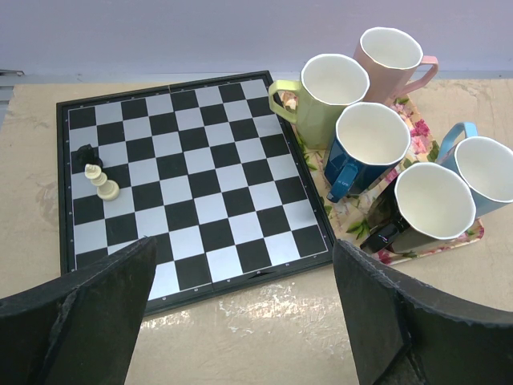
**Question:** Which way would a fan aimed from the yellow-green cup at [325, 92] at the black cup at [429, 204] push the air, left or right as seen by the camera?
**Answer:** right

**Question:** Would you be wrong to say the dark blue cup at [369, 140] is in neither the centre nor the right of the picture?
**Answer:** yes

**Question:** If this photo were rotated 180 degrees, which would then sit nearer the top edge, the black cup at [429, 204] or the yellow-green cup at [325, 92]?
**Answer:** the black cup

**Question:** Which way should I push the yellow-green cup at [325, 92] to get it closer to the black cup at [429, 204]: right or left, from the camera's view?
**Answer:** right

